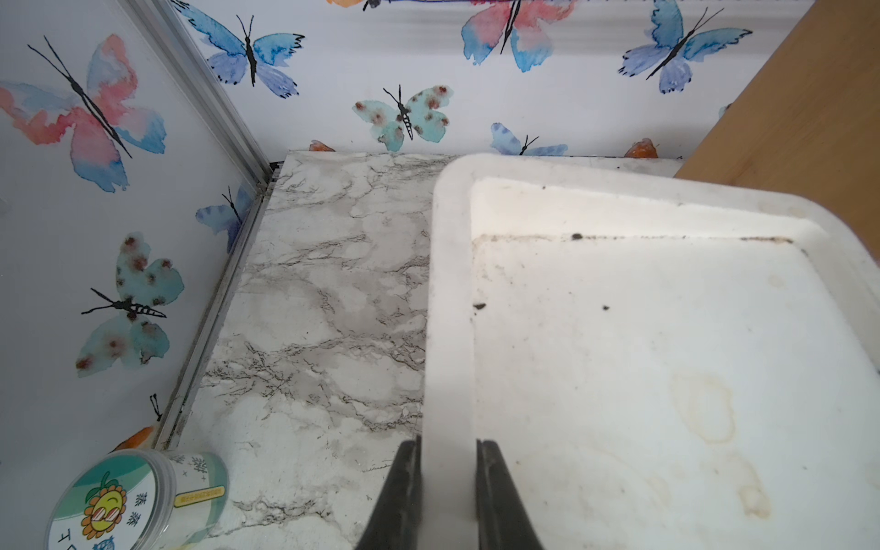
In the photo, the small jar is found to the left of the gripper.
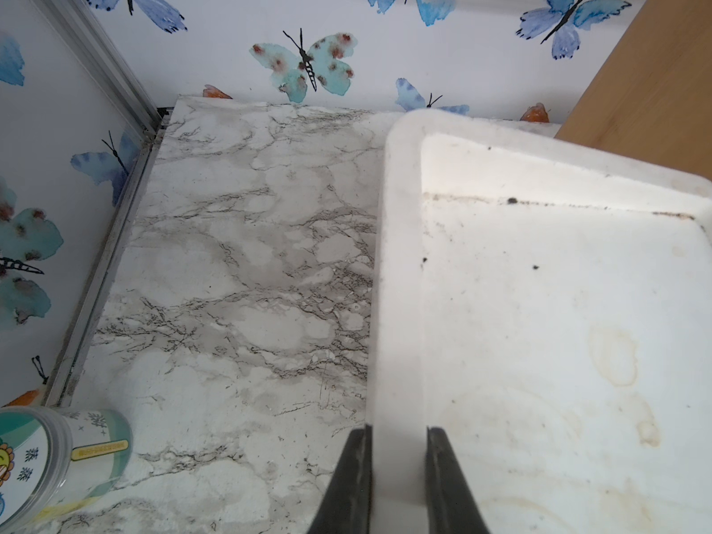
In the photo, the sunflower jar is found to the left of the gripper.
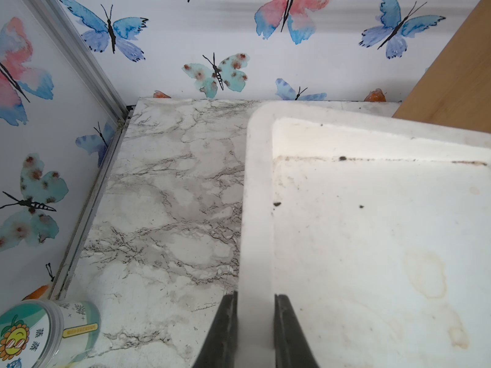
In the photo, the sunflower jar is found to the left of the gripper.
